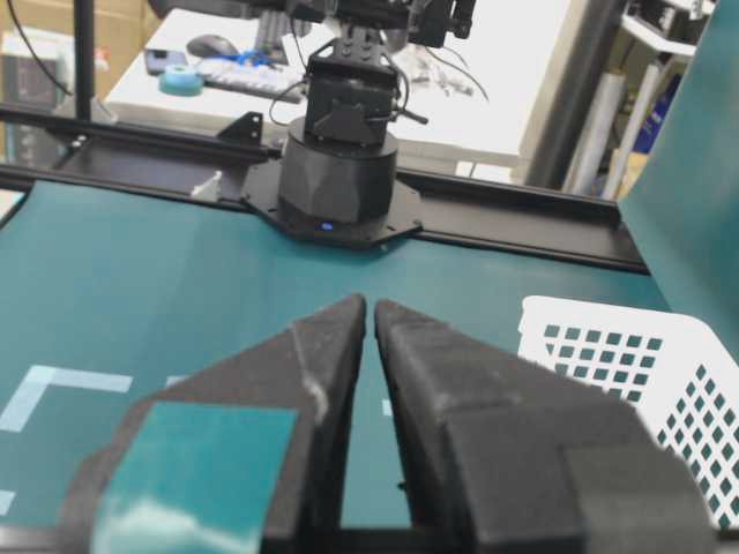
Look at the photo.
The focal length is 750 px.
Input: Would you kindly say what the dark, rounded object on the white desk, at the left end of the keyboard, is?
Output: It appears to be a computer mouse.
Input: How far into the scene is the spot at (52, 169), counting from the camera (centimetres)? Round it. Leave out the unit.
Output: 84
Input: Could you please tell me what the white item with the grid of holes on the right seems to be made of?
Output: Plastic
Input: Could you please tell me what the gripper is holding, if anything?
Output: Nothing
